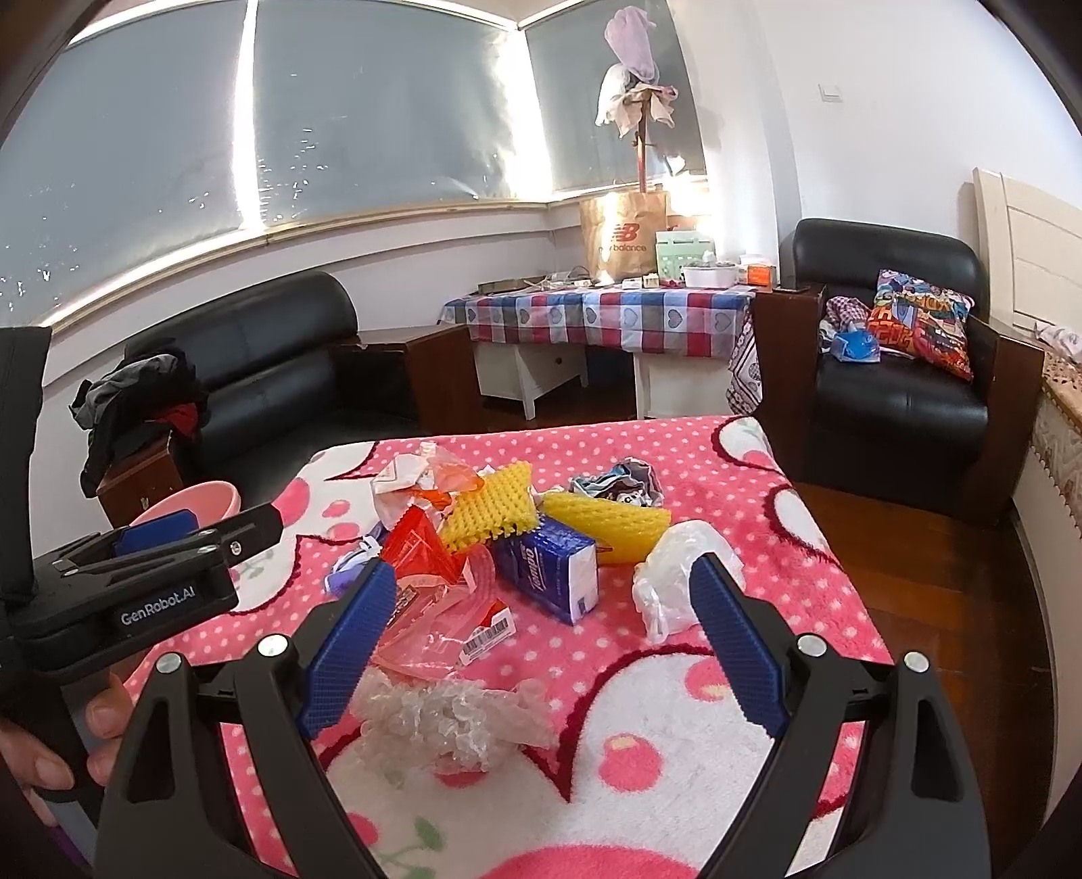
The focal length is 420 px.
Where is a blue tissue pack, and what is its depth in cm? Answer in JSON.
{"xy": [550, 562], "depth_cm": 22.2}
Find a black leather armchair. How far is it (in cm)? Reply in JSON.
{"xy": [858, 413], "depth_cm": 82.1}
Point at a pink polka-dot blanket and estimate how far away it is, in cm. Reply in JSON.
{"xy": [648, 776], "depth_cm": 13.8}
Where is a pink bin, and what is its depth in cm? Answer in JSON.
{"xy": [212, 502], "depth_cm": 40.5}
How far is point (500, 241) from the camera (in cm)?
192.9
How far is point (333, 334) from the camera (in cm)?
118.7
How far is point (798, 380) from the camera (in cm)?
93.2
